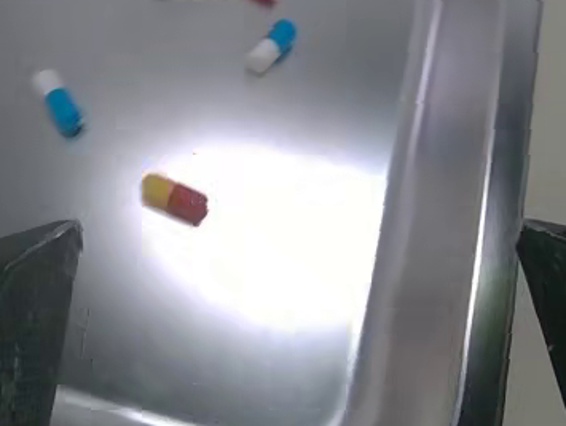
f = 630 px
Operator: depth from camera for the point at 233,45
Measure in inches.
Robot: about 7.5 in
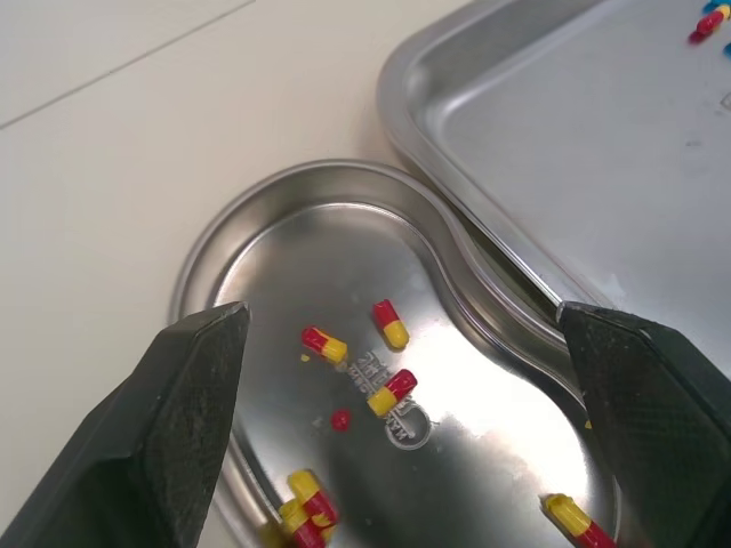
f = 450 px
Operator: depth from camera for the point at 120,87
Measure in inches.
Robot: about 9.5 in
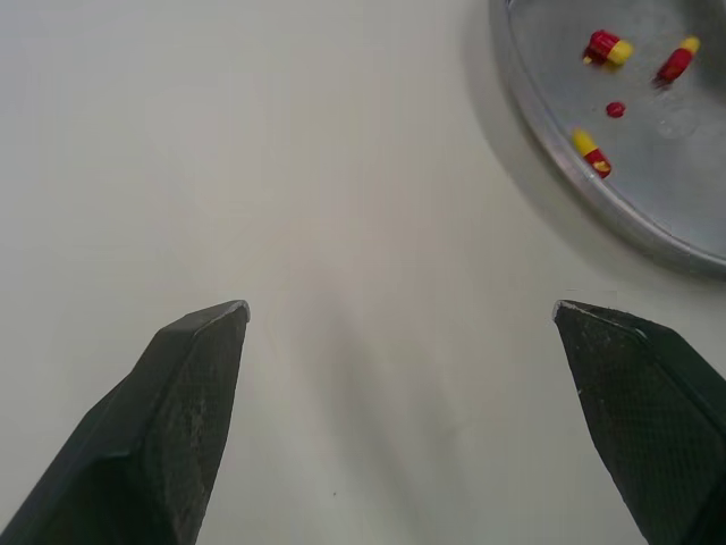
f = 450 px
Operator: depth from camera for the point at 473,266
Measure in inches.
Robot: about 6.3 in
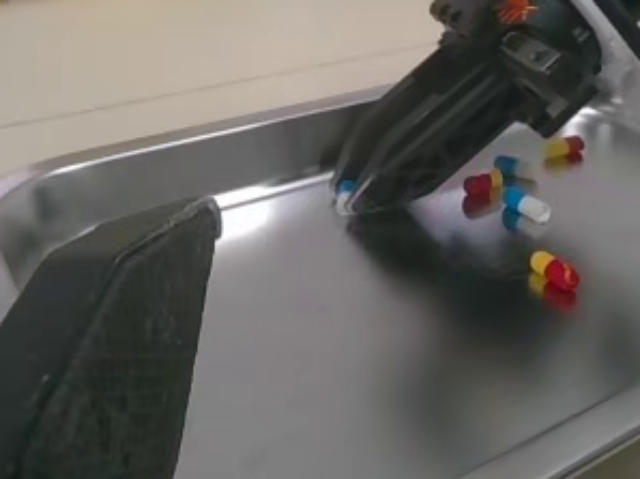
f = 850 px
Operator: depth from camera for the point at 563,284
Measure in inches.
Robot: about 10.1 in
